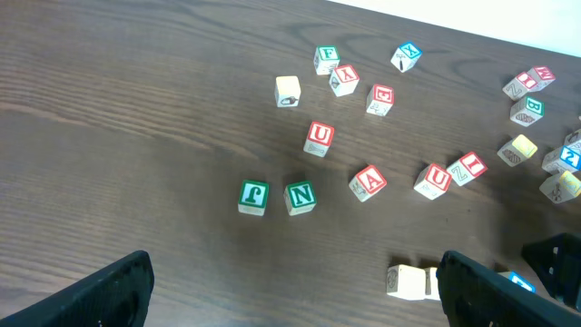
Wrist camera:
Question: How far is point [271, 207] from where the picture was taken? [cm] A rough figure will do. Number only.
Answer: 36

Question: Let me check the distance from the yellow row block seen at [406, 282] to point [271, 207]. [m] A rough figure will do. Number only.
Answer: 0.17

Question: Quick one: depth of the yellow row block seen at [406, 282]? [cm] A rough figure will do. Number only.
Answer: 31

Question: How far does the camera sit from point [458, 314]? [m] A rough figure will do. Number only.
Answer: 0.08

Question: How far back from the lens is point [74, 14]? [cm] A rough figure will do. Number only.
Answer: 45

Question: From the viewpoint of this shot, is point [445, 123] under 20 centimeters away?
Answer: Nope.

